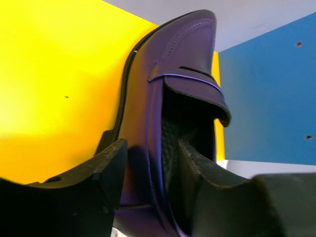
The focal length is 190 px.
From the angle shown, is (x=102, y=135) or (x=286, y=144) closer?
(x=102, y=135)

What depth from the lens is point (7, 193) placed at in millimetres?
37

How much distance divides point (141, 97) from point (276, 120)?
218 millimetres

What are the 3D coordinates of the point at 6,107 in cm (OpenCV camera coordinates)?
(-12.3, -1.1, 15.4)

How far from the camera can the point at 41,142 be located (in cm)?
16.7

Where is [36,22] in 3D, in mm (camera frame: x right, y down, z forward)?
(-111, -89, 172)

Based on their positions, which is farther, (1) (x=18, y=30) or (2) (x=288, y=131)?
(2) (x=288, y=131)

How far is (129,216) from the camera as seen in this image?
132 millimetres

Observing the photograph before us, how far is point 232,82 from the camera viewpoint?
1.095ft

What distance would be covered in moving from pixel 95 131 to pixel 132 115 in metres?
0.057

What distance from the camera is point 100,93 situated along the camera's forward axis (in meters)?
0.205

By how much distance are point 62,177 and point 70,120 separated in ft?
0.391

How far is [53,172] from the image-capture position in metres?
0.171

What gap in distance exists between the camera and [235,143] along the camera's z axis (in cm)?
32.7

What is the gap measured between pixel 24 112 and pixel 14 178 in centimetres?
5.4

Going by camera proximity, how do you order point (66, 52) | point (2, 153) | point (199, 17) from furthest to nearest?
point (199, 17)
point (66, 52)
point (2, 153)

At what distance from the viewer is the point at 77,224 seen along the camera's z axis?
0.065 meters

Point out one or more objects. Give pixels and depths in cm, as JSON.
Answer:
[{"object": "loafer", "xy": [183, 64], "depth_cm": 18.4}, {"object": "yellow board", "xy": [54, 84], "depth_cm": 17.7}]
